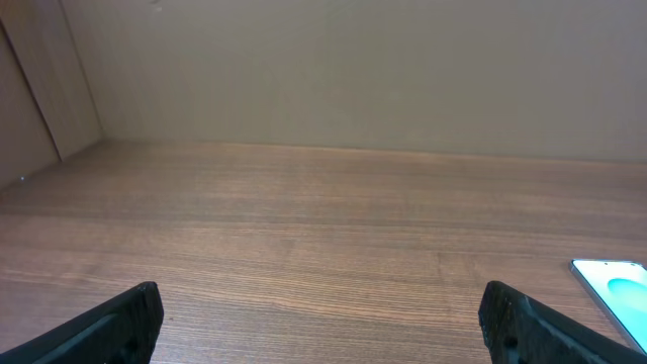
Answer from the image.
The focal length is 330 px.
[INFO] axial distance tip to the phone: 7.1 inches
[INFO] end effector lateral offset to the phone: 11.4 inches to the right
